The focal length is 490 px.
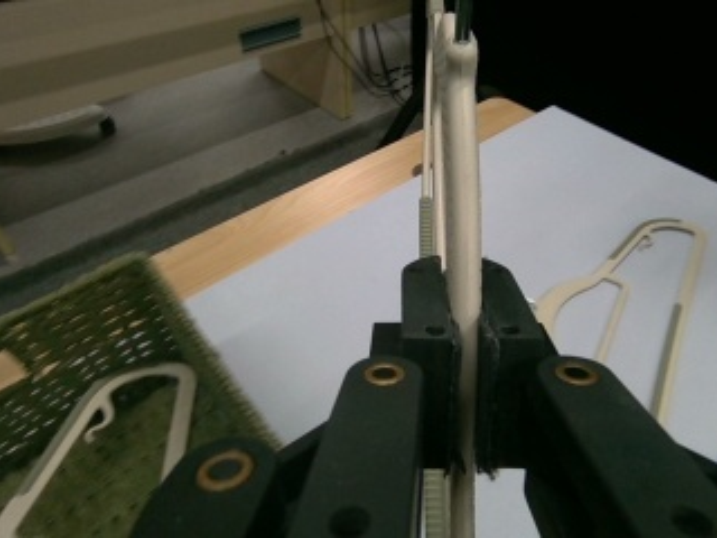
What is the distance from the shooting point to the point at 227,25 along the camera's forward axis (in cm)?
140.1

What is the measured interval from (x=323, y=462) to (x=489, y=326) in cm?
4.0

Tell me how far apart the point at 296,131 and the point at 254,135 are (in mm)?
151

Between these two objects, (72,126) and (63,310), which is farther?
(72,126)

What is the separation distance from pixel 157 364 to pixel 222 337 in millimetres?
61

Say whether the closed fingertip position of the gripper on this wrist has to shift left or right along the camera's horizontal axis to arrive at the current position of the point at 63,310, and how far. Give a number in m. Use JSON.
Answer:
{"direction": "left", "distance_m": 0.202}

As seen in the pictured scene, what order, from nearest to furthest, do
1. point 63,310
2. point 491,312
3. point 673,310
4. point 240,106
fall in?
point 491,312 → point 63,310 → point 673,310 → point 240,106

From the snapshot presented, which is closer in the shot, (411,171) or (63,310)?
(63,310)

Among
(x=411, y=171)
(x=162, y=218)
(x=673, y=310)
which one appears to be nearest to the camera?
(x=673, y=310)

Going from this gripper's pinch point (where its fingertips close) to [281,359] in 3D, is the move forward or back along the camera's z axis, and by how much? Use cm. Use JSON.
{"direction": "forward", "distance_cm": 30.2}

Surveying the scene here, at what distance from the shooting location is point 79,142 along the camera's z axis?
1.747 metres

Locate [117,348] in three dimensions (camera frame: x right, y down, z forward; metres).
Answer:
(-0.171, 0.057, 0.363)

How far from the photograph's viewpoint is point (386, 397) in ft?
0.221

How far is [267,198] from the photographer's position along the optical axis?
1.537m

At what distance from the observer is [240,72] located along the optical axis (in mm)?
2121

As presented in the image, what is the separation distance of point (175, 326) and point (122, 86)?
1.225 meters

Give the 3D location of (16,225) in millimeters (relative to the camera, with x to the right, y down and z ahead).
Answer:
(-960, -124, 1455)

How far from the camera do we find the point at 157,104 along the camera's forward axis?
6.353 ft

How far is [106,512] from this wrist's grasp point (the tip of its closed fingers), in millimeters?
320

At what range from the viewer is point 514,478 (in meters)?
0.337

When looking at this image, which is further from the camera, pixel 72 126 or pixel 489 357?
pixel 72 126

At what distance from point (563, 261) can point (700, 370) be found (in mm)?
158

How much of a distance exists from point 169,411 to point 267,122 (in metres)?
1.617

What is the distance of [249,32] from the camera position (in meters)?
1.451

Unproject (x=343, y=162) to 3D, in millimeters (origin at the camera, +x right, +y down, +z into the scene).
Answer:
(-46, -363, 1668)

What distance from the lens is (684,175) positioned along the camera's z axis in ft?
1.925

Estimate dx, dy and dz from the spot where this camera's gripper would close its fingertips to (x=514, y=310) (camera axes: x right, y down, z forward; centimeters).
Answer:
(0.8, 0.0, -2.7)
